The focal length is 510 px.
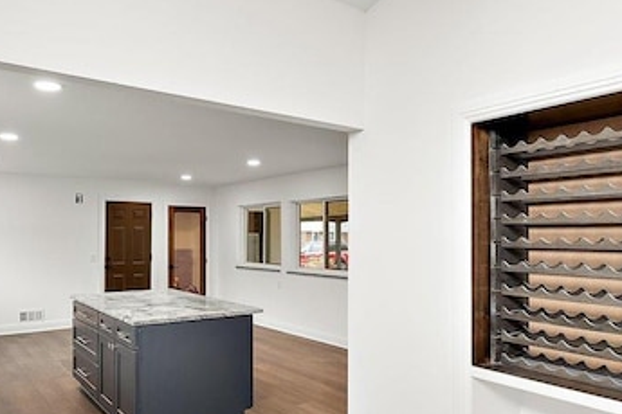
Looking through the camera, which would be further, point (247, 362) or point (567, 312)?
point (247, 362)

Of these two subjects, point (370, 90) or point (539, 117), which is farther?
point (370, 90)

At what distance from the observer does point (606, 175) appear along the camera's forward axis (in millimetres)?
2113

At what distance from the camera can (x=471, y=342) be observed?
2314mm

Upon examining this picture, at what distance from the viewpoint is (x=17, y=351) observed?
6052 mm

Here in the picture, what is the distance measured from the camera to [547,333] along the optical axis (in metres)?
2.35

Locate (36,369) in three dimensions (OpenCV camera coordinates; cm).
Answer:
(-294, 175, 526)

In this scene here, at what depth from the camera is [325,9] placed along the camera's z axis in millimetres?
2864

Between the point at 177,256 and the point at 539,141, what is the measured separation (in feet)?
31.1

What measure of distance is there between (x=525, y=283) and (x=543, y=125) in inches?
29.0

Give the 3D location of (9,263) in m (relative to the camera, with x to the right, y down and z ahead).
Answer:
(-4.40, 0.84, 7.27)

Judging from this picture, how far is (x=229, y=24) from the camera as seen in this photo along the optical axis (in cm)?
245

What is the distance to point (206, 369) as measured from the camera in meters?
3.68

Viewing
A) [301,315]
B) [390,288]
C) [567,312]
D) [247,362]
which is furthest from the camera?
[301,315]

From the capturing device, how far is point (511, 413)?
243 cm

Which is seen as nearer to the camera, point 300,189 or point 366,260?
point 366,260

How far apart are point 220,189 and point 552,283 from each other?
300 inches

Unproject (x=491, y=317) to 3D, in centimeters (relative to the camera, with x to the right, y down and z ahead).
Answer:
(83, 52, 237)

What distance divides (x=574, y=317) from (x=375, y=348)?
103 centimetres

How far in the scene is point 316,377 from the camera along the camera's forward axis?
5210 millimetres

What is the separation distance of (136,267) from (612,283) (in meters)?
7.51

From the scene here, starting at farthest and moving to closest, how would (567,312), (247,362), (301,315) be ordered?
(301,315) > (247,362) > (567,312)

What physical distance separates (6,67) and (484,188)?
1997 millimetres
